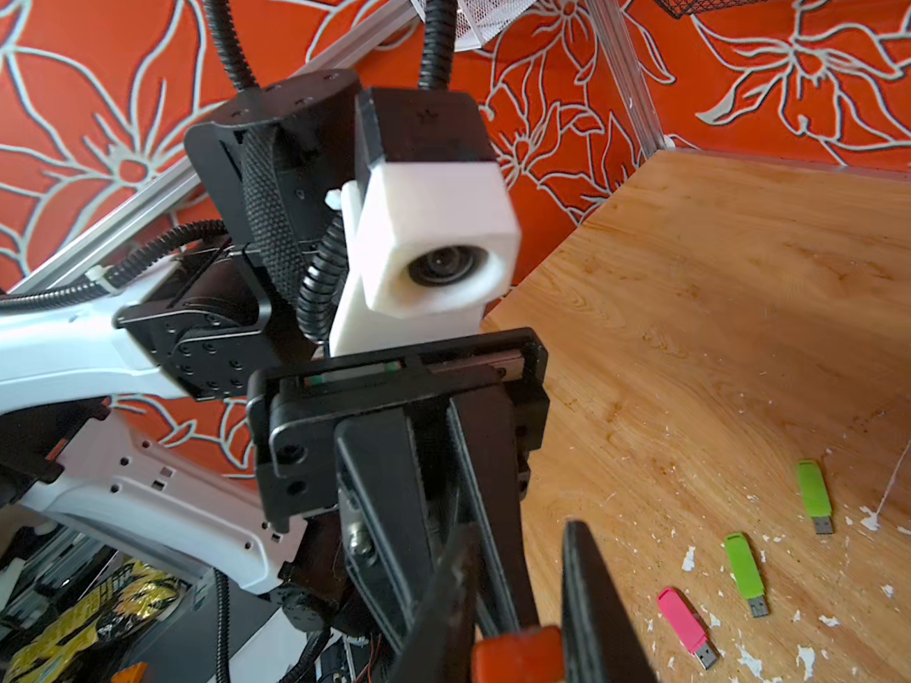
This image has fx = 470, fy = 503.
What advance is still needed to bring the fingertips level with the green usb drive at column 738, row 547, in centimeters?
Around 19.1 cm to go.
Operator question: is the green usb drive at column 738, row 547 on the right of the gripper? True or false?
True
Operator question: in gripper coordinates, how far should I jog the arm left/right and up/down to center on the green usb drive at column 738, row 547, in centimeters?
It's 17.4 cm to the right and 26.2 cm down in the gripper's frame.
